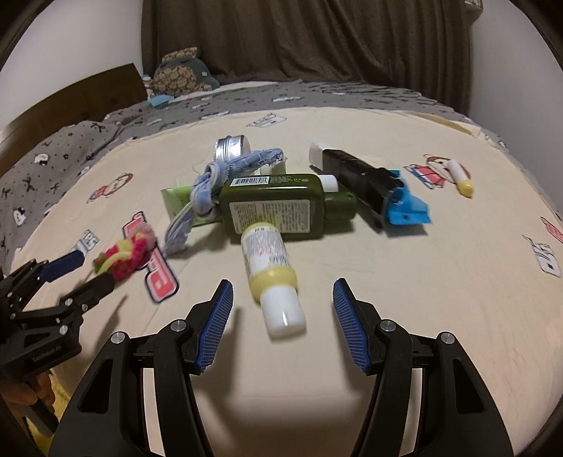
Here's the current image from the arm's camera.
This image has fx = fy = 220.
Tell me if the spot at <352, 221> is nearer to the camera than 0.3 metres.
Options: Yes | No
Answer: Yes
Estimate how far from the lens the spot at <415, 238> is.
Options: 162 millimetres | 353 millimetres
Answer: 162 millimetres
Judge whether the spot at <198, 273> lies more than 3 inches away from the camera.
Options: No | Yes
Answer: Yes
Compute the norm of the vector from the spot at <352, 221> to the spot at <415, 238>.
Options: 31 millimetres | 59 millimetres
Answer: 59 millimetres
